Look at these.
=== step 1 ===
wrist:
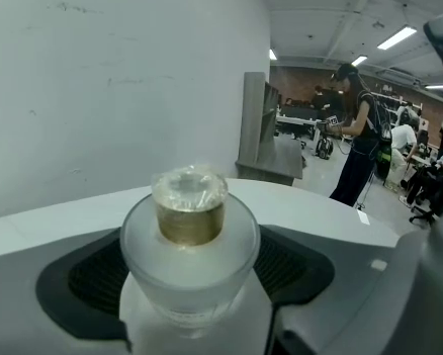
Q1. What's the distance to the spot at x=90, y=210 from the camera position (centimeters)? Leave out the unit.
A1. 15.8

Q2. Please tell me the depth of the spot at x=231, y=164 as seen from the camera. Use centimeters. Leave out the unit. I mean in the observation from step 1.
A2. 105.3

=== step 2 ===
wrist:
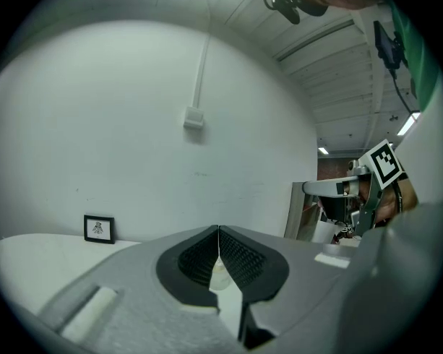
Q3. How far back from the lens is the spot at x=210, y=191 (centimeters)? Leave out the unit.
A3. 56.3

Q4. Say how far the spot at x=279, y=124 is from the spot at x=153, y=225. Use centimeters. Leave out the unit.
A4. 118.8

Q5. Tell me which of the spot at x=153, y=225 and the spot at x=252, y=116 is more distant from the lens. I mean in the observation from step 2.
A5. spot at x=252, y=116

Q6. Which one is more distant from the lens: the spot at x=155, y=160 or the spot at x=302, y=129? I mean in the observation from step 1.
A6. spot at x=302, y=129

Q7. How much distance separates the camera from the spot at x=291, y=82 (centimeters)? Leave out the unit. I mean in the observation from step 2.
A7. 109.9

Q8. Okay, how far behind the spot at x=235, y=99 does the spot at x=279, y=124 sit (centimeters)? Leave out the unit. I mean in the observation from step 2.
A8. 26.0

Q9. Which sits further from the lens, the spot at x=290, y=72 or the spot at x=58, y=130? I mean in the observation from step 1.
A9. spot at x=290, y=72

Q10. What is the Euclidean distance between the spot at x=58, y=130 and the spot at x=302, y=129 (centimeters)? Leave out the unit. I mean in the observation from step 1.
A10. 502.1

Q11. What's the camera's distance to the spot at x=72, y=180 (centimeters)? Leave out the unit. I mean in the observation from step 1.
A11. 21.9

